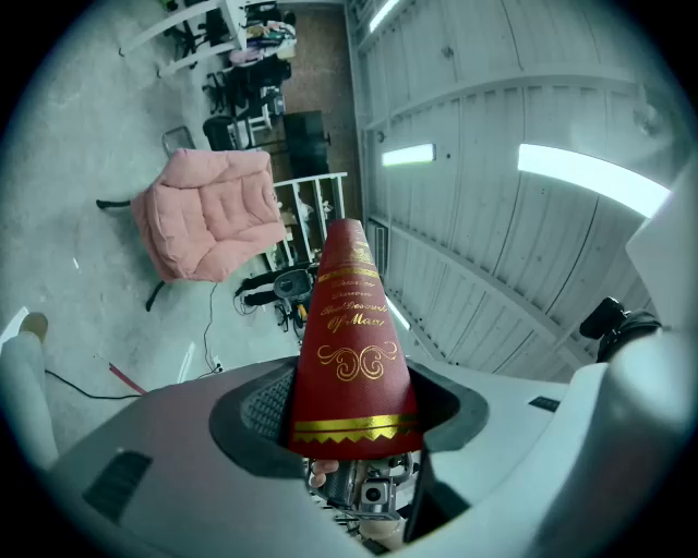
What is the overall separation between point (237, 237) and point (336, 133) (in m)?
3.165

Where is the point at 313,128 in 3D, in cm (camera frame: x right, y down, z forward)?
(-67.6, -260.5, 224.6)

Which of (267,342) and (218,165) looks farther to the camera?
(267,342)

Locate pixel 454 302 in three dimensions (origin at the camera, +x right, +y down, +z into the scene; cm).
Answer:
(149.5, 37.4, 218.0)

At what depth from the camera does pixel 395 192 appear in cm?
283.2

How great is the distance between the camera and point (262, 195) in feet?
3.067

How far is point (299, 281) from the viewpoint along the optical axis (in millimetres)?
1981

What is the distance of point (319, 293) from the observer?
11.2 centimetres

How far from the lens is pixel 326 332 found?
9.2 centimetres

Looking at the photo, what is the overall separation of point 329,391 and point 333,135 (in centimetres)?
385.4

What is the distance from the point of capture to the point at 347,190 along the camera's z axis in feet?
10.942

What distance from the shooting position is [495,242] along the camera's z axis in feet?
4.560

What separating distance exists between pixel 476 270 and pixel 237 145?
9.286ft

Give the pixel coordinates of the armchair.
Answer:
[207,213]

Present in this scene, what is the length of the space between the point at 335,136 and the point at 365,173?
3.275 ft

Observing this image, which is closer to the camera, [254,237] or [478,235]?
[254,237]

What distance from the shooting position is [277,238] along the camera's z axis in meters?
1.076
